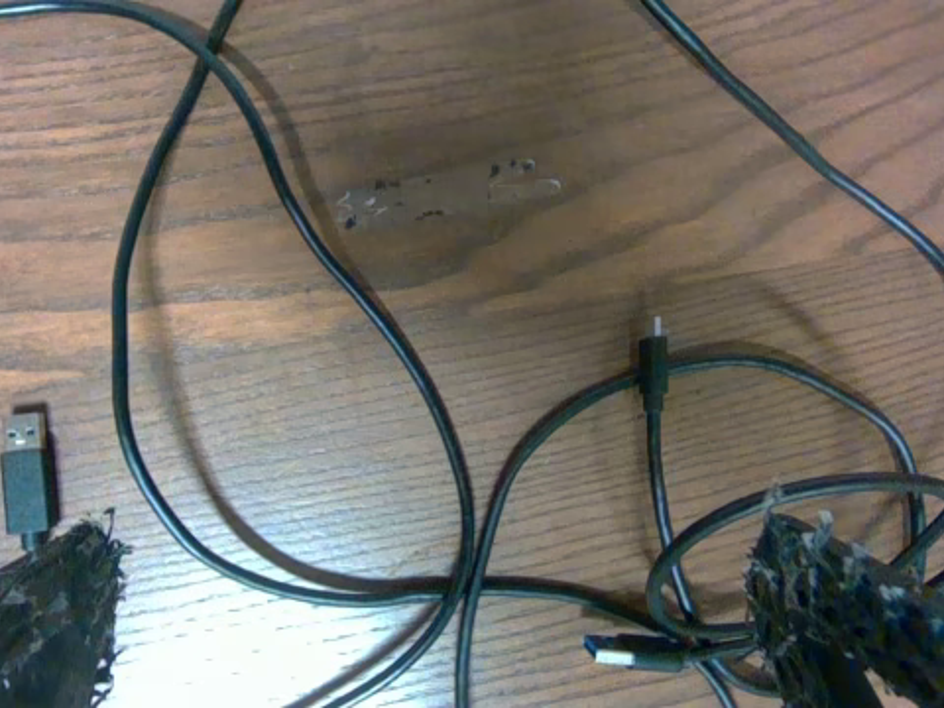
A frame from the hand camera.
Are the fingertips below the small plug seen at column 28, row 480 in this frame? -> yes
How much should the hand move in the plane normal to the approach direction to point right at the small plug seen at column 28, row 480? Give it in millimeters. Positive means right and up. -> -131, -56
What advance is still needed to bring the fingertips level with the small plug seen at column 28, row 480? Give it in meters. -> 0.102
